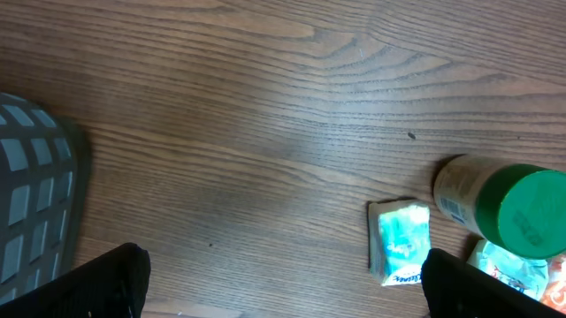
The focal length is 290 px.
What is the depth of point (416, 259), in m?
0.256
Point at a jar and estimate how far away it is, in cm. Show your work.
Position in the image: (500, 195)
Edges: (494, 243), (510, 161)
Size in the image = sqrt((510 - 494)^2 + (243 - 161)^2) = 84 px
True size ≈ 6.3 cm
Distance = focal length * true size / size in the image = 290 * 6.3 / 84 = 21.8 cm
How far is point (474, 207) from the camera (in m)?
0.216
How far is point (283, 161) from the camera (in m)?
0.270
